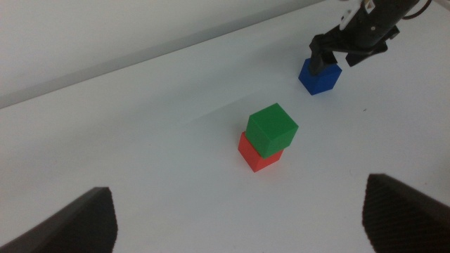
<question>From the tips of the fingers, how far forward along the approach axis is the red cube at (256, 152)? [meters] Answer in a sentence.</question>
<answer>The red cube at (256, 152) lies ahead of the gripper tips, along the gripper axis, by 0.317 meters.</answer>
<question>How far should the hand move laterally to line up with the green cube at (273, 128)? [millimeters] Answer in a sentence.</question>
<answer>The arm's lateral step to align the jaws with the green cube at (273, 128) is 61 millimeters right.</answer>
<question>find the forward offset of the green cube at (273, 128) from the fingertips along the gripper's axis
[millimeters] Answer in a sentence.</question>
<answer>Along the gripper's pointing direction, the green cube at (273, 128) lies ahead of the fingertips by 298 millimeters.</answer>
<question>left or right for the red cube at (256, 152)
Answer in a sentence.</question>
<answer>To line up with the red cube at (256, 152), the gripper must shift right.</answer>
